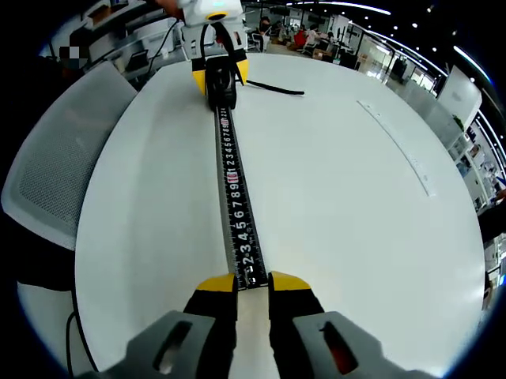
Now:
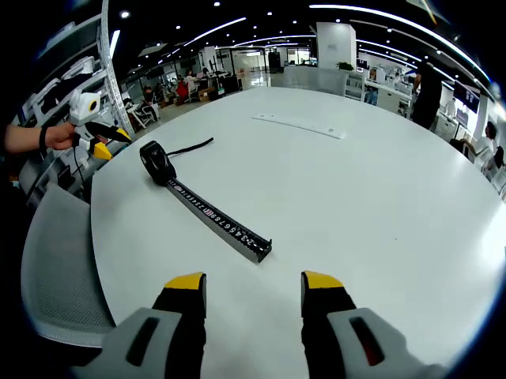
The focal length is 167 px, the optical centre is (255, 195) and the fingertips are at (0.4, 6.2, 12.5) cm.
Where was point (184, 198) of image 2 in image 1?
[220, 139]
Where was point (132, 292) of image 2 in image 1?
[107, 212]
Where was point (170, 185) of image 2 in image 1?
[219, 114]
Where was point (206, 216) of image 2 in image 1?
[225, 181]
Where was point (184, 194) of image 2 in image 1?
[224, 134]
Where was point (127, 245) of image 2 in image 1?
[134, 156]
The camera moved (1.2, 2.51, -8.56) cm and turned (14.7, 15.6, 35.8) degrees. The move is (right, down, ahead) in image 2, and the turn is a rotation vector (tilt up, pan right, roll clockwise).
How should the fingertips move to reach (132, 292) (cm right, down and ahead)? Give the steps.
Same point in image 1: (107, 212)
Lens distortion: too large to triangulate
Depth ≈ 15.8 cm
Right of the camera ≈ -17.5 cm
Down from the camera ≈ 13.8 cm
From the fingertips = (right, down, depth) − fingertips = (-17.5, 13.8, 15.8) − (0.4, 6.2, 12.5) = (-17.9, 7.6, 3.3) cm
Between the fingers? no
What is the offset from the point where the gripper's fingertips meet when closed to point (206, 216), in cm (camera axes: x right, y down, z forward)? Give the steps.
Same point in image 1: (225, 181)
Lens distortion: small
Corrected for the turn = (225, 181) rotated by (-14.7, -15.6, -35.8) degrees = (187, 260)
Disparity in y = 260 − 216 = 44 px
Pixels from centre = 260 − 195 = 65 px
Depth = (focal length × move down − pixels from centre × move ahead) / disparity = (167 × 2.51 − 65 × (-8.56)) / 44 = (419.17 − (-556.4)) / 44 = 975.57 / 44 = 22.2 cm
Right of the camera ≈ -6.8 cm
Down from the camera ≈ 3.0 cm
From the fingertips = (right, down, depth) − fingertips = (-6.8, 3.0, 22.2) − (0.4, 6.2, 12.5) = (-7.2, -3.2, 9.7) cm
Between the fingers? no
